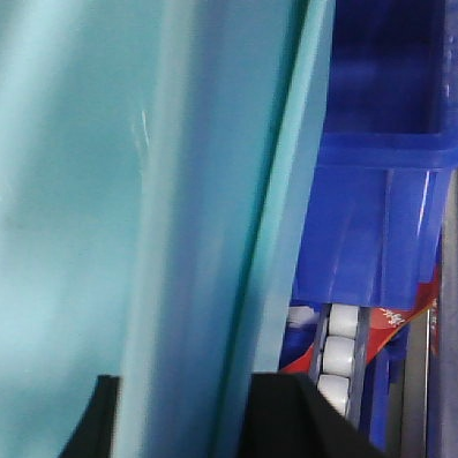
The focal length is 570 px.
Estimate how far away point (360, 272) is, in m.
0.432
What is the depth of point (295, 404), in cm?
9.9
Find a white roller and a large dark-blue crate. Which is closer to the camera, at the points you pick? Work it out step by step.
White roller: pixel (343, 316), depth ≈ 50.0 cm
Large dark-blue crate: pixel (381, 253), depth ≈ 40.5 cm
Depths: 40.5 < 50.0
Closer: large dark-blue crate
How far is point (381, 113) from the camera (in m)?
0.608
